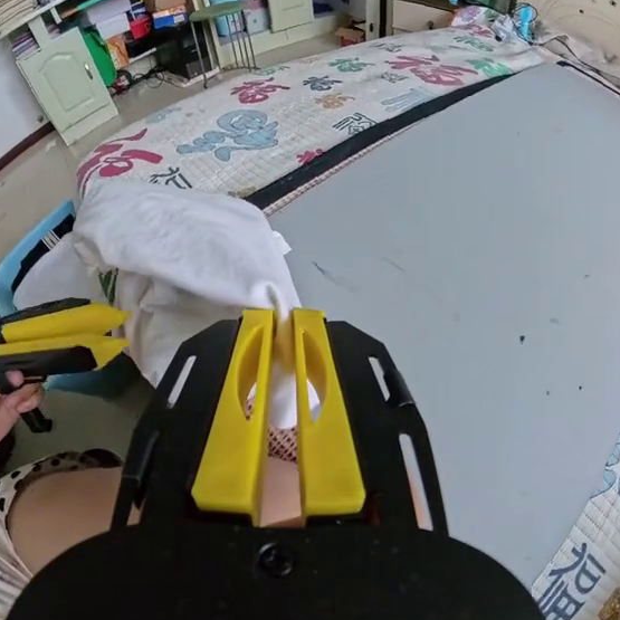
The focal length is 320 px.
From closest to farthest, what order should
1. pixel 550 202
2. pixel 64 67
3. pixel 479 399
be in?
pixel 479 399
pixel 550 202
pixel 64 67

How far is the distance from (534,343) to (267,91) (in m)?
1.004

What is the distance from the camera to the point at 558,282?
0.461 m

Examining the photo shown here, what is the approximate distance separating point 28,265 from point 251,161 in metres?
1.247

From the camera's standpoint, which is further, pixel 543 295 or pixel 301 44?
pixel 301 44

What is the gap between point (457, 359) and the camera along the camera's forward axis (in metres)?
0.409

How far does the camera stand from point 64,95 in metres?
1.970

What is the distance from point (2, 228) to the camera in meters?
1.883

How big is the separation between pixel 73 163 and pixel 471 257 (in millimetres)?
3167

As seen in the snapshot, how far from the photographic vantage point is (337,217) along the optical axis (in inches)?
21.74

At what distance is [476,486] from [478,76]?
53.53 inches

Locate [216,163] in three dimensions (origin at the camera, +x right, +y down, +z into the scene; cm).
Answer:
(-21.4, -34.6, 68.1)

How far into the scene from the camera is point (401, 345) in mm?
425

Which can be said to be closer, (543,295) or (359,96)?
(543,295)

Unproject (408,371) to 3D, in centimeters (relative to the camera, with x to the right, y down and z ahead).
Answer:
(13.1, 7.9, 40.5)

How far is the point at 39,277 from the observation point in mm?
1004

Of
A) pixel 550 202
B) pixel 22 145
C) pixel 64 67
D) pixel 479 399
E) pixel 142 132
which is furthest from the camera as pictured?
pixel 22 145

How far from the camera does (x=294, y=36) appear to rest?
3.092 metres

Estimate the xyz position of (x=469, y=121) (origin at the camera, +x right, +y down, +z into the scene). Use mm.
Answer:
(450, -516, 735)

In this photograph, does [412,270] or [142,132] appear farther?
[142,132]

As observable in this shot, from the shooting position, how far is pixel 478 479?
329 millimetres

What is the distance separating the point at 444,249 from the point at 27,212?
3.060m

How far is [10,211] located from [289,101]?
9.468 feet
